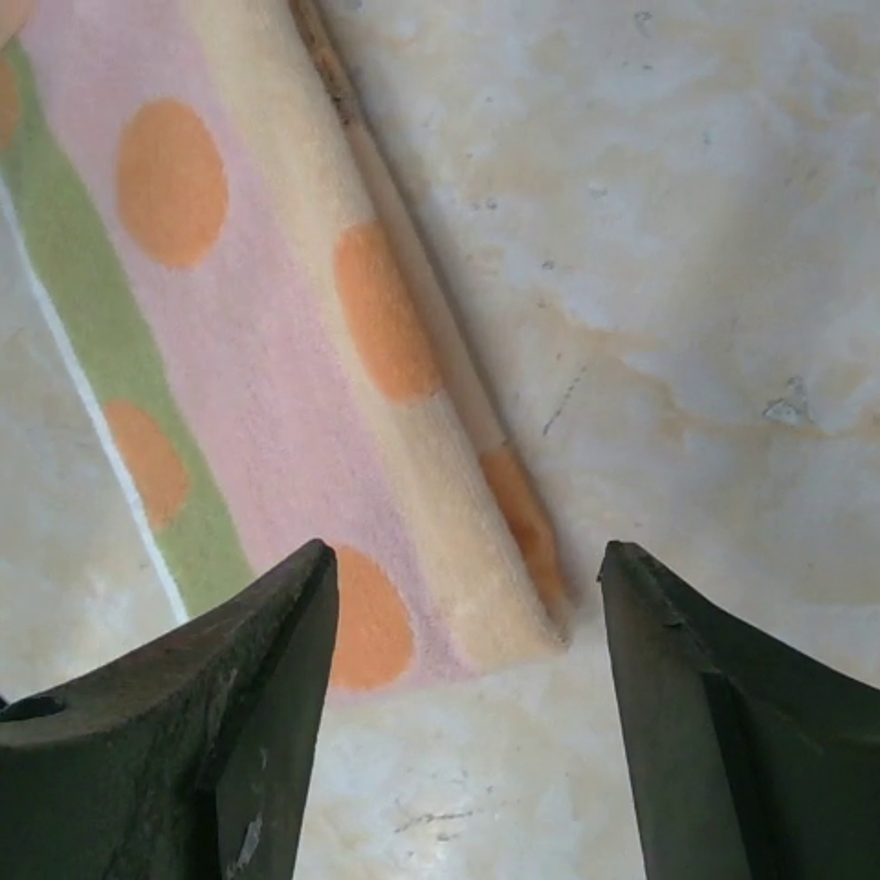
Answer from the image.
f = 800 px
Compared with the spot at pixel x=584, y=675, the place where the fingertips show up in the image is higher.
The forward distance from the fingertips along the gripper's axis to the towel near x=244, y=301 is 9.7 centimetres.
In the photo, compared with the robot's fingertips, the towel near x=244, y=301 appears higher.
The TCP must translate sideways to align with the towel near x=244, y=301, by 6.7 centimetres to the left.
